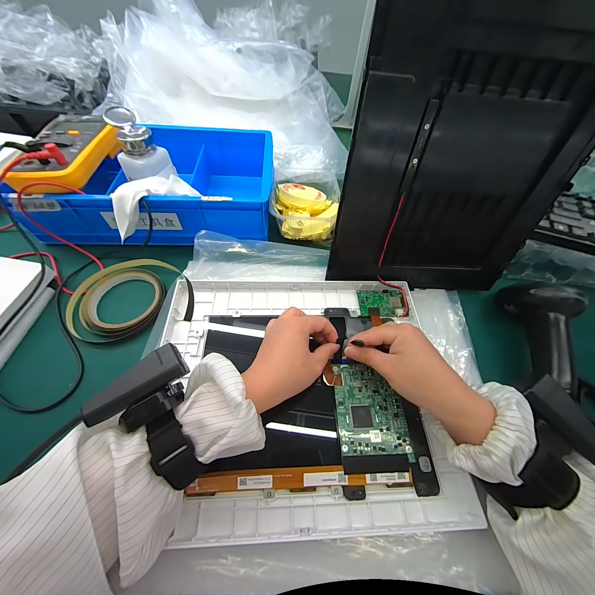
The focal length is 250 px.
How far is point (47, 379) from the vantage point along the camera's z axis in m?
0.28

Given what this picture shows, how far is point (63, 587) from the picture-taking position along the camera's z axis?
14.0 cm

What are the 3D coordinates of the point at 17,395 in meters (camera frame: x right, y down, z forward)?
(-0.300, 0.105, 0.268)

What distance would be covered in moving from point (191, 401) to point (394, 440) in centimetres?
19.3

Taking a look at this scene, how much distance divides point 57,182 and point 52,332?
7.12 inches

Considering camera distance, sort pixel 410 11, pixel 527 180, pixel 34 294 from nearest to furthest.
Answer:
pixel 410 11
pixel 527 180
pixel 34 294

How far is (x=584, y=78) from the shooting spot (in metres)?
0.21

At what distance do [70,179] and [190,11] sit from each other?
1.596 ft

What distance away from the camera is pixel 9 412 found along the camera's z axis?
0.862 feet

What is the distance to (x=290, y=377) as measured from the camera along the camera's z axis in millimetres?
219

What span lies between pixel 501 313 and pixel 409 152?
0.895 feet

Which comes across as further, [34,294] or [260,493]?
[34,294]

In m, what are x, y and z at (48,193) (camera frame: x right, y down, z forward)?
(-0.308, -0.129, 0.310)

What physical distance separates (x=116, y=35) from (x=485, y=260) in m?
0.73

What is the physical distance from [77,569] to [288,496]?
143mm

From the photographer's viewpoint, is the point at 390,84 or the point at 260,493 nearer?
the point at 390,84

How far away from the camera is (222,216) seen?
354 millimetres

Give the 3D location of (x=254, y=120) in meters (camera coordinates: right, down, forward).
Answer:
(-0.095, -0.391, 0.553)

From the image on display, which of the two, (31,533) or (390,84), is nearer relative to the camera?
(31,533)

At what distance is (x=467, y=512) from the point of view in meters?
0.23

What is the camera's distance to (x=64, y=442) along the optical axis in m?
0.16

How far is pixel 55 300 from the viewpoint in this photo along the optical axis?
0.33m

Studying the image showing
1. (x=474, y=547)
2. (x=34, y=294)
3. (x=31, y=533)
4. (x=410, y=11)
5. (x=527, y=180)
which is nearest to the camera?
(x=31, y=533)
